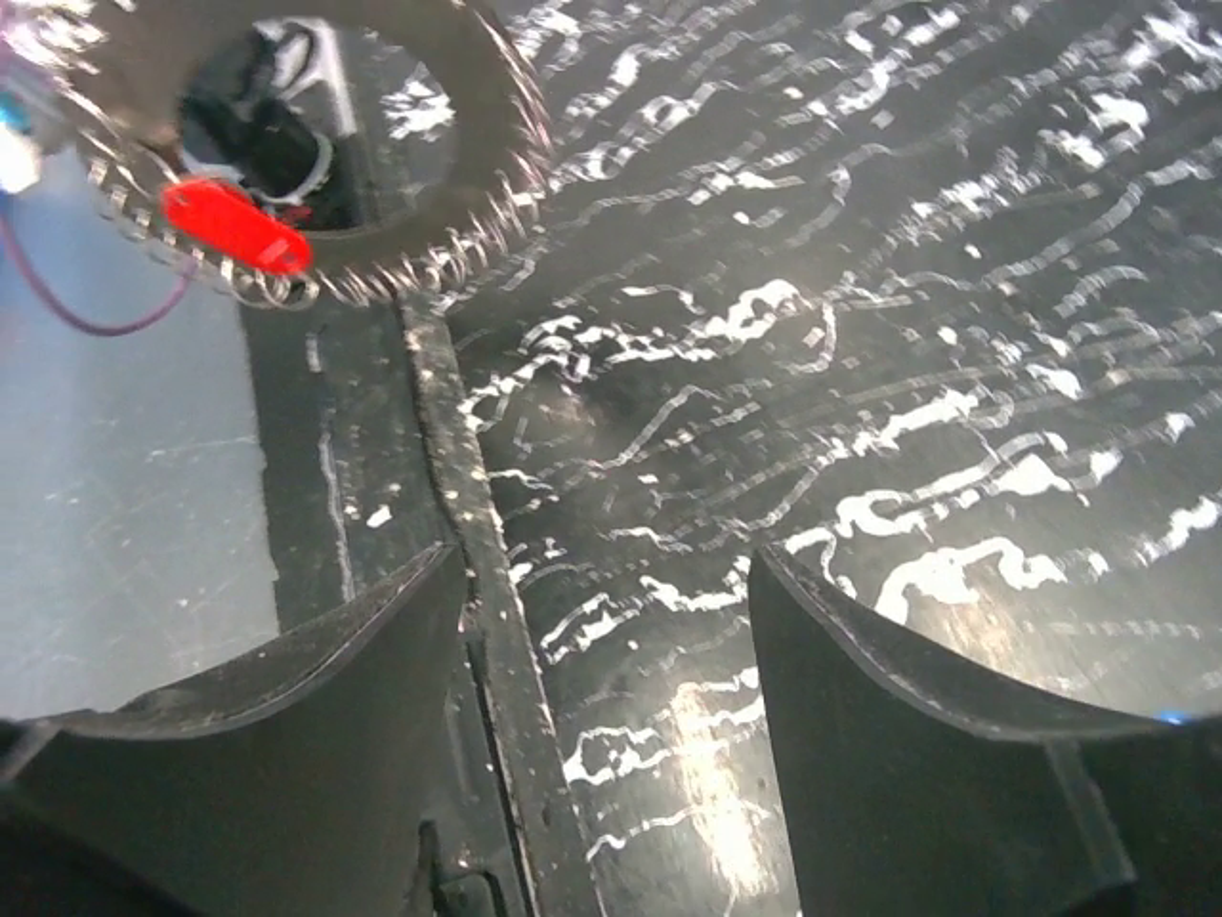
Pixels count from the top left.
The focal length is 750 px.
Question: For my lab report, what is the width of the red tag at (205, 209)?
Answer: 18 millimeters

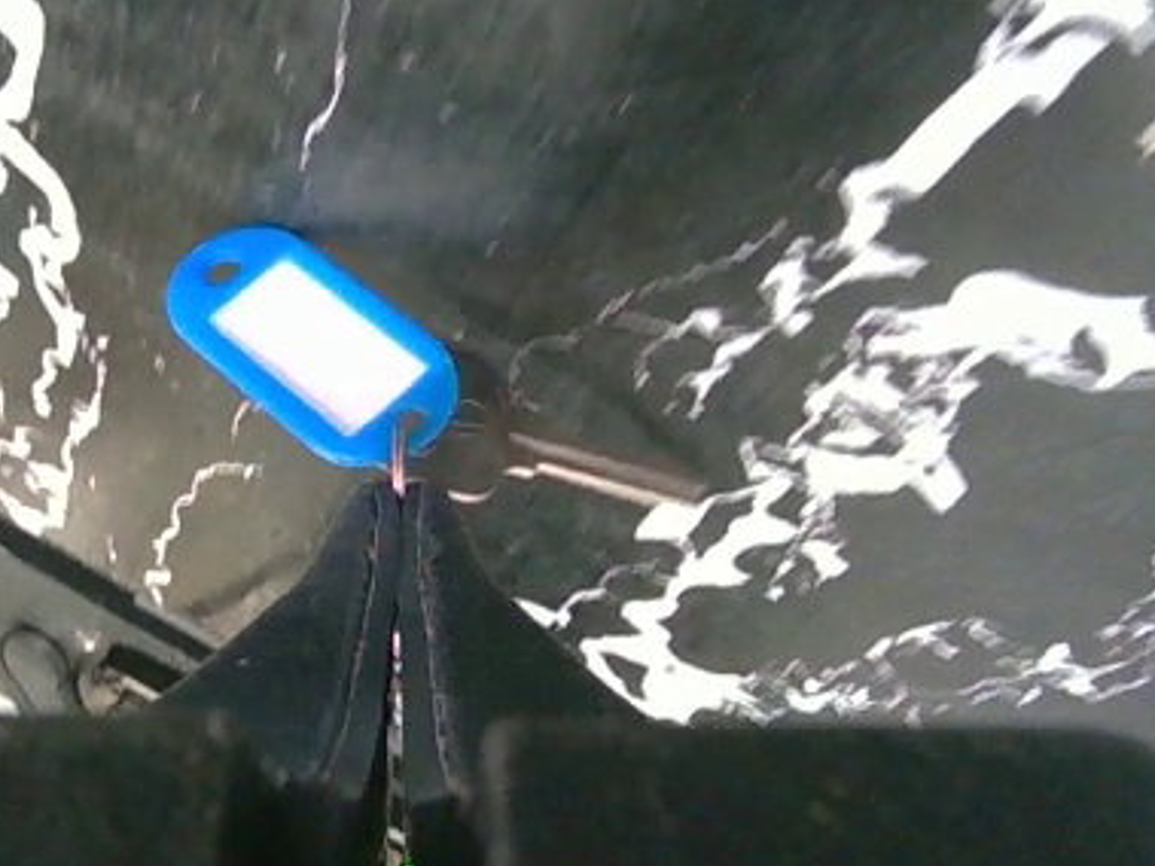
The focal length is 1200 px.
Question: For my lab report, what is the width of the blue-tagged key at (294, 330)?
Answer: 22 millimeters

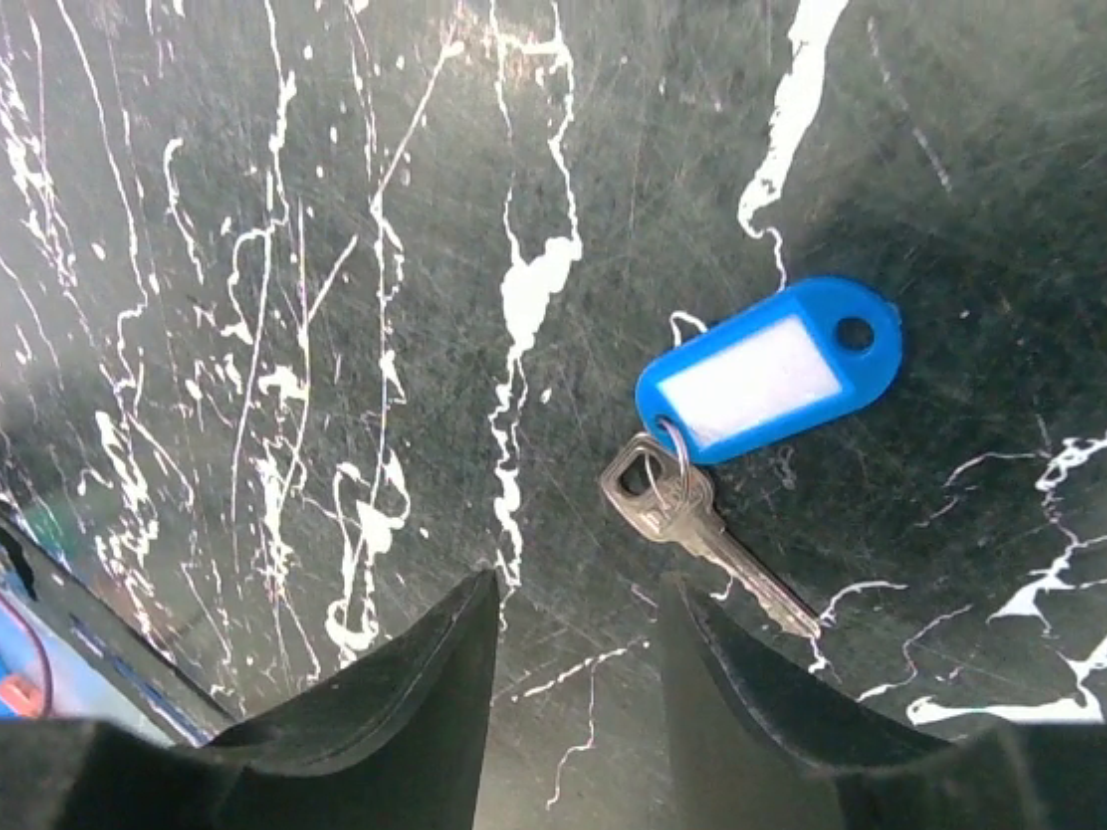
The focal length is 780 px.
Question: For my lab report, what is the width of the blue key tag at (803, 359)?
Answer: 22 millimeters

